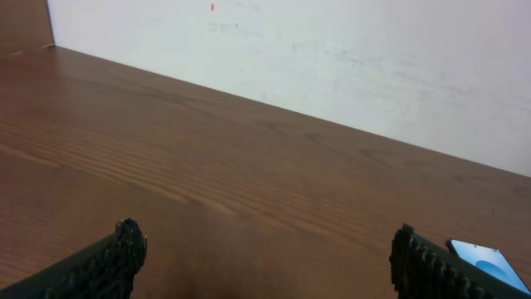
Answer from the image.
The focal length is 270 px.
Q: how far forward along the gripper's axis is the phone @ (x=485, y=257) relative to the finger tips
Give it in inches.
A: Still 7.2 in.
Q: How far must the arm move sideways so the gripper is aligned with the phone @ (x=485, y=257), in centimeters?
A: 28.7 cm to the right, approximately.
